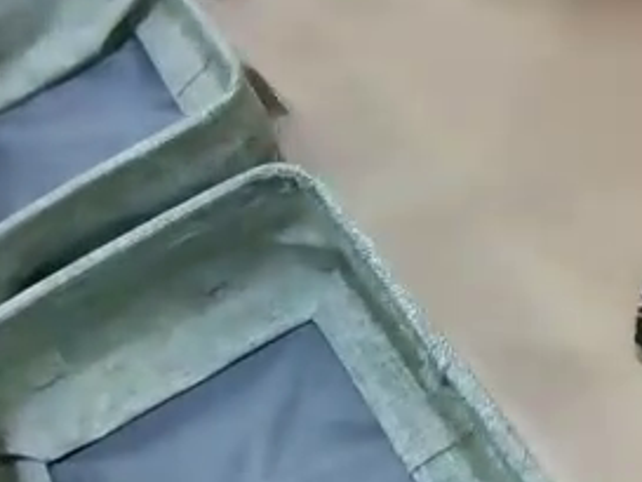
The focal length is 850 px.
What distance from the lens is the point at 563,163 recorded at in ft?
1.614

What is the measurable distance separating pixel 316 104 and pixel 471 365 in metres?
0.226

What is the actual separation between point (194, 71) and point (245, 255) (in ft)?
0.598

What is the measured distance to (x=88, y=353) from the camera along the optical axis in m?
0.442

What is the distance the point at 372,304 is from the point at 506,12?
279mm

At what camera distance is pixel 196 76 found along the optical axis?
0.569 m

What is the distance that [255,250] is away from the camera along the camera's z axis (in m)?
0.447

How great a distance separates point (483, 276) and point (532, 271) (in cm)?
2.7

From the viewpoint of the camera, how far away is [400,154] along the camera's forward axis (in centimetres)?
52.5

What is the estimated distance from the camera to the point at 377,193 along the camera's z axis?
0.508 m

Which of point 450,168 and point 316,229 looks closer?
point 316,229

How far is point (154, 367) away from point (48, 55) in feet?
1.045

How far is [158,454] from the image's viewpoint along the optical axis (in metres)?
0.417

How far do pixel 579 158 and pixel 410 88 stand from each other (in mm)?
127

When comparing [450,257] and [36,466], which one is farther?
[450,257]

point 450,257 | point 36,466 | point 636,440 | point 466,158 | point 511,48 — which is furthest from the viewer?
point 511,48

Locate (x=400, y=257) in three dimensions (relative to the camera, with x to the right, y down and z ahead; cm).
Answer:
(4.5, 0.9, 47.6)

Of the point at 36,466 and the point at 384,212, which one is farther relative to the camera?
the point at 384,212

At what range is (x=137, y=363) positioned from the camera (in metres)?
0.443

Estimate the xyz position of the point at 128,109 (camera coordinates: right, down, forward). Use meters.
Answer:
(-0.138, -0.096, 0.601)

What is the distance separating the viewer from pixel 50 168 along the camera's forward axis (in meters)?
0.584

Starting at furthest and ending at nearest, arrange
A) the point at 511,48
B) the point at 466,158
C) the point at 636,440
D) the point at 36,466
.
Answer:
the point at 511,48 > the point at 466,158 > the point at 36,466 > the point at 636,440

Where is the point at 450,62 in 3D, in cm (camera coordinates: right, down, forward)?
(8.7, -12.2, 56.7)
